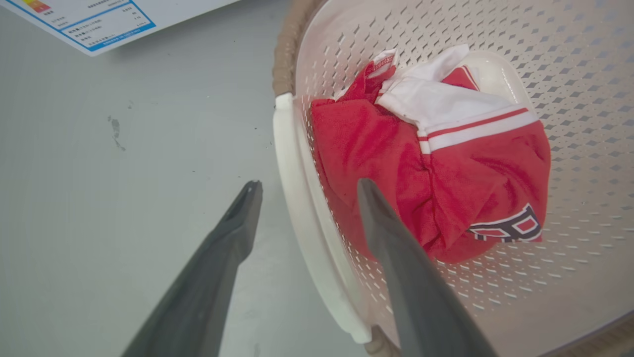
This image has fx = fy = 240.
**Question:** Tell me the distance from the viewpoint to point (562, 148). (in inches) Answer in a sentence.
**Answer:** Measured from the camera, point (562, 148) is 10.2 inches away.

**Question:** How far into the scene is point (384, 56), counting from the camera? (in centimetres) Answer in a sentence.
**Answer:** From where the picture was taken, point (384, 56) is about 22.4 centimetres away.

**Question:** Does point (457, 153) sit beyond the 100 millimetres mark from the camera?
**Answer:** yep

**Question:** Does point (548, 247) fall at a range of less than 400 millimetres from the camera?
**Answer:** yep

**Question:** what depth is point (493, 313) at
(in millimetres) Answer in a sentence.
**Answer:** From the viewpoint of this photo, point (493, 313) is 173 millimetres away.

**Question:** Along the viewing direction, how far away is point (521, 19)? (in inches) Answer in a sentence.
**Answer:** The range from the camera to point (521, 19) is 8.6 inches.

